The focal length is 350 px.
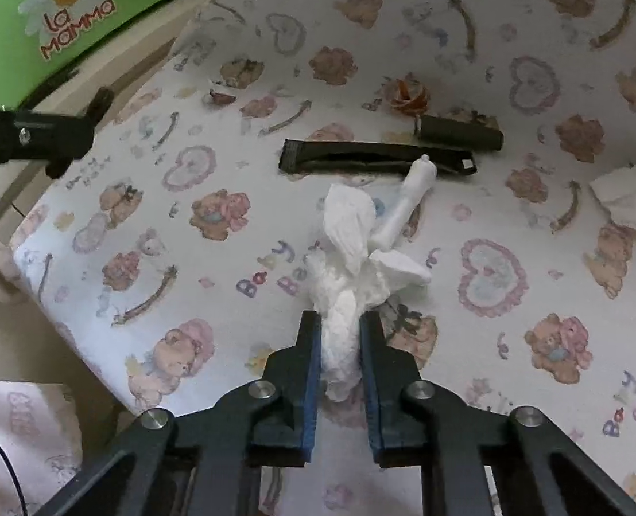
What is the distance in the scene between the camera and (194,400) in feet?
0.411

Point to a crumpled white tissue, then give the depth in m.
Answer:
(349,257), 0.129 m

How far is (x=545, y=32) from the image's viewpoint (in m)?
0.125

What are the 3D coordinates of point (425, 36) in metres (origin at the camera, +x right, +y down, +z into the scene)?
(0.061, -0.127, 0.167)

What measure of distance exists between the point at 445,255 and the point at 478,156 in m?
0.067

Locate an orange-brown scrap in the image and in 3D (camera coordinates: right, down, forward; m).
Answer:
[406,92], at (0.050, -0.095, 0.182)

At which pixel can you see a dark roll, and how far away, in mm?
(458, 132), 168 mm

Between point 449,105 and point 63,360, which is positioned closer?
point 449,105

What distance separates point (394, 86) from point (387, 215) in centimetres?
10.4

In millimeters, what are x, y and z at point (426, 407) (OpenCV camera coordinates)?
(25, 35, 74)

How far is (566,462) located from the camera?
0.051 meters

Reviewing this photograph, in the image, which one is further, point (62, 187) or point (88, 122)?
point (62, 187)

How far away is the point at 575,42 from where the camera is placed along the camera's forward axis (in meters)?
0.118

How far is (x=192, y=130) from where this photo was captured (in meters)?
0.209

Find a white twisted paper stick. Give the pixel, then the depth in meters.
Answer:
(406, 200), 0.149 meters

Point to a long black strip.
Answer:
(374, 157)

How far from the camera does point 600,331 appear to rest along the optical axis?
0.375 feet

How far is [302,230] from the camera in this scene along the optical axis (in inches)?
6.28

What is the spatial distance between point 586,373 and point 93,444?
25.76 inches

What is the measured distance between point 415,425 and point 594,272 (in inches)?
4.89

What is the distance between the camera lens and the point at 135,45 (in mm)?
278
